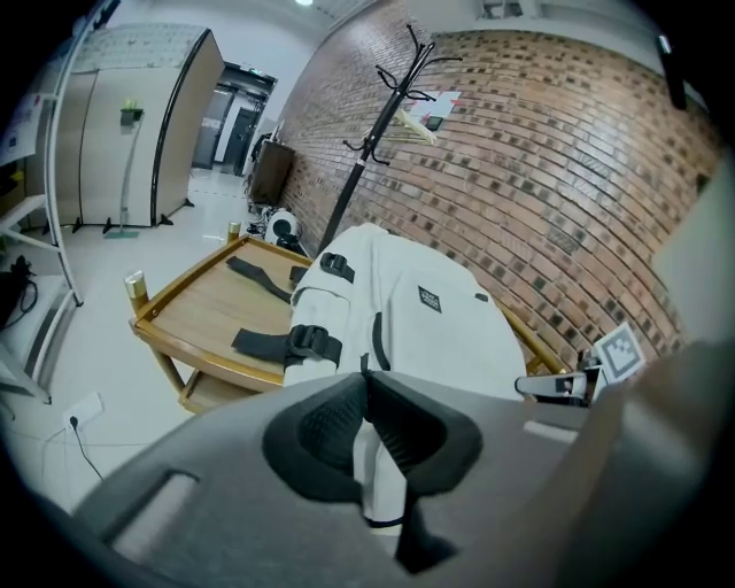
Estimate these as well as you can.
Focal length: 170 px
### From the camera's viewpoint, is the spot at (325, 334) closer in than the spot at (436, 331)? Return a boolean.
True

### How far away from the viewer does the spot at (465, 312) sit?
24.5 cm

### How much larger is the depth of the spot at (381, 193) than that of the spot at (249, 327)?
81.1 cm

### The spot at (423, 232) — depth?
81.8 cm

### What's the z-distance of the spot at (467, 238) from the camera?
66.8 cm

### Distance from the spot at (467, 238) to the spot at (436, 331)?
64.7 cm

